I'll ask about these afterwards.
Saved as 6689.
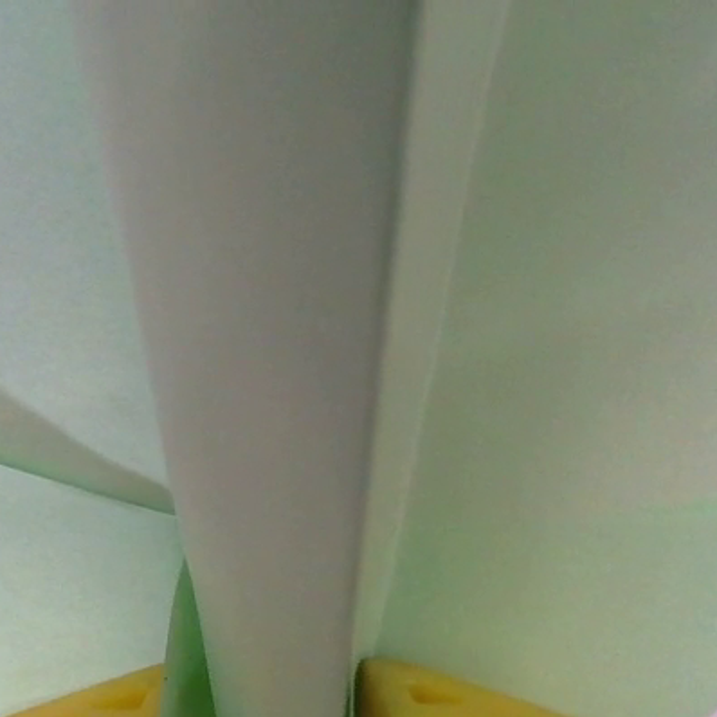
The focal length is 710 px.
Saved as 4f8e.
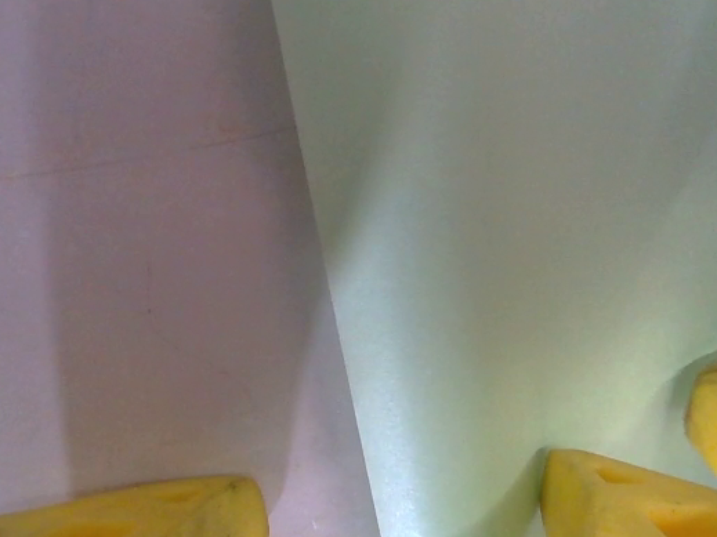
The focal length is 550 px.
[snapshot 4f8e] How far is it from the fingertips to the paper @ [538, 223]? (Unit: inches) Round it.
2in
